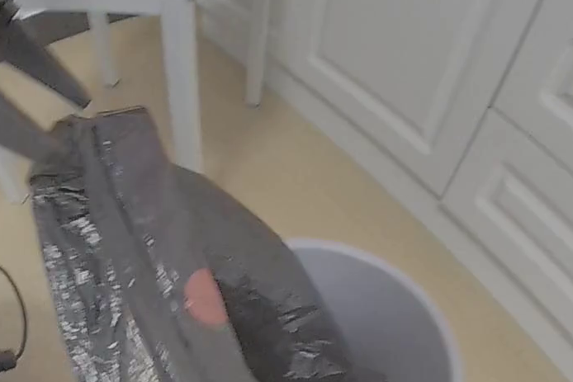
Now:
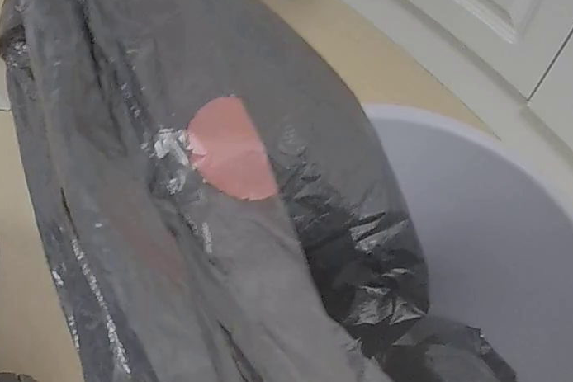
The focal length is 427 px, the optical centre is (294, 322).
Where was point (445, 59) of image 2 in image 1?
[378, 164]
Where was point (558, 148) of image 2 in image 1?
[468, 234]
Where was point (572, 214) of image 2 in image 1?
[427, 304]
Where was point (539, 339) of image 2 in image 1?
out of view
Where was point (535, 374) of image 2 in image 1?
out of view
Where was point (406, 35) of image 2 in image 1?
[348, 142]
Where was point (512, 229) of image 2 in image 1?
[394, 314]
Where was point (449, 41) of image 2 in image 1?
[381, 149]
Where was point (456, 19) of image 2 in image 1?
[384, 133]
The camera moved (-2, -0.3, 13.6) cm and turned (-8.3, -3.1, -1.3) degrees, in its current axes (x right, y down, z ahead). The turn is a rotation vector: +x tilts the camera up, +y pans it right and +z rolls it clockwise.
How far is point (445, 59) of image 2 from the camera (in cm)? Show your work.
Match in image 1: (378, 164)
Lens distortion: too large to triangulate
Depth by eye ≈ 53.3 cm
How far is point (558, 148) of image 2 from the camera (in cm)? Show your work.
Match in image 1: (468, 234)
Lens distortion: too large to triangulate
Depth by eye ≈ 46.4 cm
